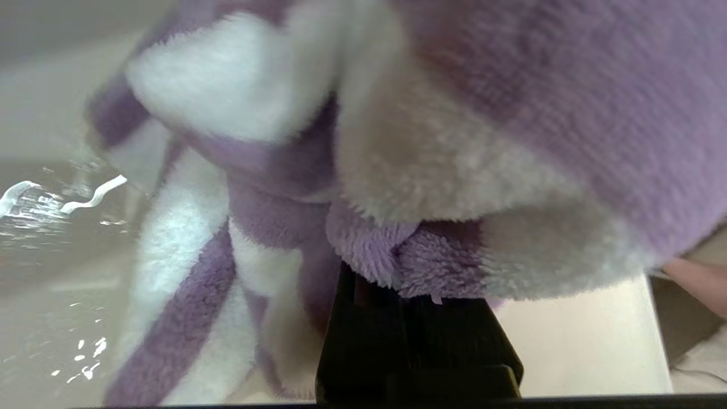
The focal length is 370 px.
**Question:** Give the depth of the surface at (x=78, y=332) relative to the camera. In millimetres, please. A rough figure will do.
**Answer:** From the viewpoint of this photo, the surface at (x=78, y=332) is 139 mm away.

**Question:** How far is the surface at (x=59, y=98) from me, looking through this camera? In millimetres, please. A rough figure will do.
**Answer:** The distance from the camera to the surface at (x=59, y=98) is 128 mm.

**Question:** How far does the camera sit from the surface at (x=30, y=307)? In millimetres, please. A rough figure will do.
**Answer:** From where the picture was taken, the surface at (x=30, y=307) is about 133 mm away.

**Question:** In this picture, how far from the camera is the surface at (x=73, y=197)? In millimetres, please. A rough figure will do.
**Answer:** Seen from the camera, the surface at (x=73, y=197) lies at a depth of 133 mm.

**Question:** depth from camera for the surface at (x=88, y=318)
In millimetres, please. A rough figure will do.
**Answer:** The camera sees the surface at (x=88, y=318) at a depth of 139 mm.

